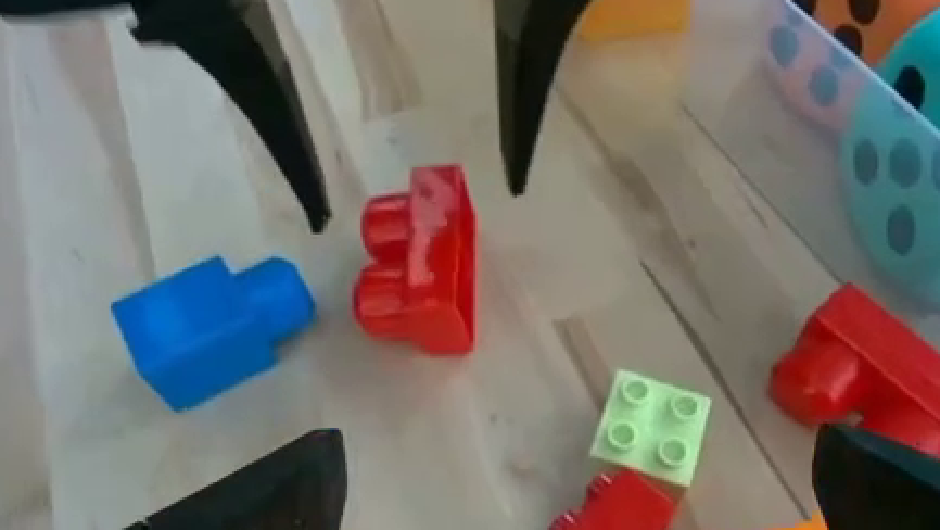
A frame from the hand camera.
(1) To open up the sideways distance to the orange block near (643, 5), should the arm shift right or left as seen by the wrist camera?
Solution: left
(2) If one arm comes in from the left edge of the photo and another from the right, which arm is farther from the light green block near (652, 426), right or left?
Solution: left
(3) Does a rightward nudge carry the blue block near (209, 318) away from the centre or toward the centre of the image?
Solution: toward the centre
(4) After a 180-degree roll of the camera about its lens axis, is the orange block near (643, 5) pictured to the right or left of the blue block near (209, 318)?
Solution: left
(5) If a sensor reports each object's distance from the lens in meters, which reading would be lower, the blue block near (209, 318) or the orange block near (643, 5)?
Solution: the blue block
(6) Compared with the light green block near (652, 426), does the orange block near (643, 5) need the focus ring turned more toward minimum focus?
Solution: no
